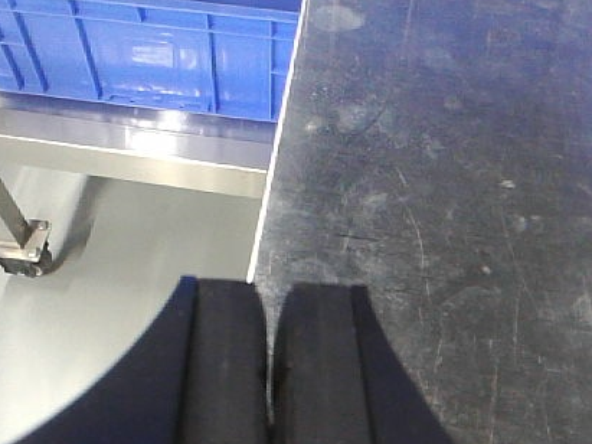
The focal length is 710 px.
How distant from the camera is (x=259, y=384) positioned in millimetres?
97

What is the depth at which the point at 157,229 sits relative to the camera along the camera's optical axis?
121.9cm

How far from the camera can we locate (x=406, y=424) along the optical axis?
0.298 ft

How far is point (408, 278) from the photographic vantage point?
27.2 cm

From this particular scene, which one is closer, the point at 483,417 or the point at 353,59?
the point at 483,417

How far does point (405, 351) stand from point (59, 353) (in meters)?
0.948

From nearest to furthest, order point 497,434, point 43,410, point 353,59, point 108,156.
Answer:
point 497,434 → point 353,59 → point 108,156 → point 43,410

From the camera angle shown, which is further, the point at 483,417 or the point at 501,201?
the point at 501,201

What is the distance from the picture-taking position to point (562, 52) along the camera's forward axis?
1.082ft

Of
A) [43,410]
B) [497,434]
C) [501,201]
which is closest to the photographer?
[497,434]

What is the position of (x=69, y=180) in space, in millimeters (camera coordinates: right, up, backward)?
(-407, 74, -1262)

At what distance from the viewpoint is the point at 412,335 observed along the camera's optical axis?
10.31 inches

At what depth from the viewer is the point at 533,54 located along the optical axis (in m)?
0.329

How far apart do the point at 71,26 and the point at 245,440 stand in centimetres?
69.1

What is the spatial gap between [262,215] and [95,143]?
0.546 meters

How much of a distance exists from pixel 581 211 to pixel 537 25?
0.101 m

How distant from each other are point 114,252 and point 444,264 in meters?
0.988

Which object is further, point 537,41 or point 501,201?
point 537,41

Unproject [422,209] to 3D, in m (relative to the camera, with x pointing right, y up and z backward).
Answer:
(0.050, 0.005, -0.287)

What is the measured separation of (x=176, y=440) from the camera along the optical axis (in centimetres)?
8.2

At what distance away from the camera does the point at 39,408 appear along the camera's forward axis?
3.465 ft

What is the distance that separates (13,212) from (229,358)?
3.240 feet

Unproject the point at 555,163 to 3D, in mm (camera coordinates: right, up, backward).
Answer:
(106, 24, -300)
